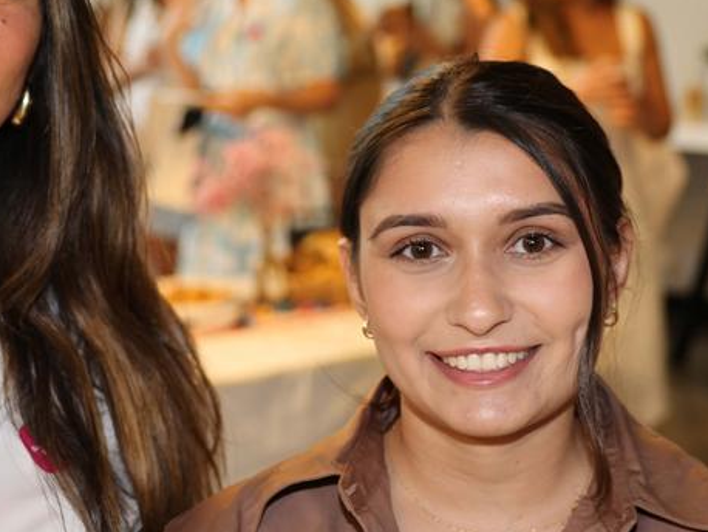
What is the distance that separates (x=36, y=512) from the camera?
5.71 ft

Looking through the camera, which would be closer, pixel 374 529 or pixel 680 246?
pixel 374 529

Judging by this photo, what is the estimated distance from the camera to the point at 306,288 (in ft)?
12.4

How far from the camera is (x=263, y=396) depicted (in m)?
3.29

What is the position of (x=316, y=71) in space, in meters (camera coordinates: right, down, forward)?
(-0.11, -0.58, 4.76)

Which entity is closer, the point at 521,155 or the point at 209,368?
the point at 521,155

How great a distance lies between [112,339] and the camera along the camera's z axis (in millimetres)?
1900

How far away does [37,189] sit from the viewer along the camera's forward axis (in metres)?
1.95

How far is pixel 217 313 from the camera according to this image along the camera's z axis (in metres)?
3.56

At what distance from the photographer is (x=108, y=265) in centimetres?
195

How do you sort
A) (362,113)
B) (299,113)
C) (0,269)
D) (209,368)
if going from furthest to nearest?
(362,113)
(299,113)
(209,368)
(0,269)

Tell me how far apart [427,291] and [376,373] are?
1.85 metres

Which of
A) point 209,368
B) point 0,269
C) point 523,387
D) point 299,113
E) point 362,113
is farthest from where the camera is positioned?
point 362,113

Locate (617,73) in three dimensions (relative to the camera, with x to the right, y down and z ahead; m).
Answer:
(0.73, -0.53, 4.30)

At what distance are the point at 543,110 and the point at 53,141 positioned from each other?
620mm

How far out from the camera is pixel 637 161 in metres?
4.64

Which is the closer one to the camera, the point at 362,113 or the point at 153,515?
the point at 153,515

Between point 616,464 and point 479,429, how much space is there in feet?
0.62

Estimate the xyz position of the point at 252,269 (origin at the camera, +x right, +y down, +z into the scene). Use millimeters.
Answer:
(-242, 9, 3830)

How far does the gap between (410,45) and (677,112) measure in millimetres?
1296

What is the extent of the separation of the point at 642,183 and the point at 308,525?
315 cm

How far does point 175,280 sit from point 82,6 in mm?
1963

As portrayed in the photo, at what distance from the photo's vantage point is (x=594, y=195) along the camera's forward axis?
1667mm
